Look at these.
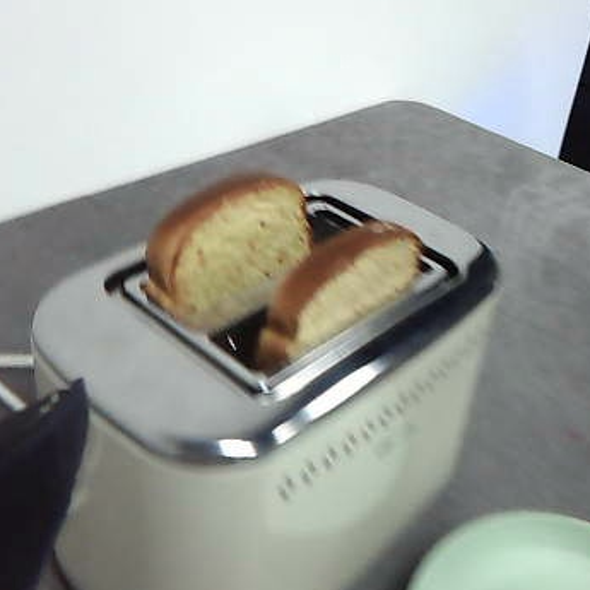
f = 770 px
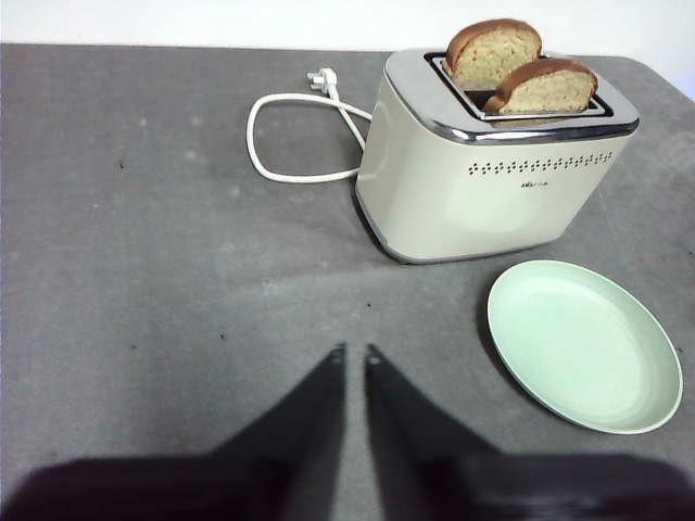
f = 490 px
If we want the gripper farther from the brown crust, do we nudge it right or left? left
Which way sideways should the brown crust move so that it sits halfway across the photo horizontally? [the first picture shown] right
